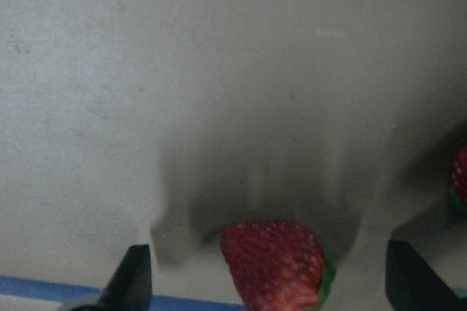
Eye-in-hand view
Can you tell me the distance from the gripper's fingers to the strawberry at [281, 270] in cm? around 4.2 cm
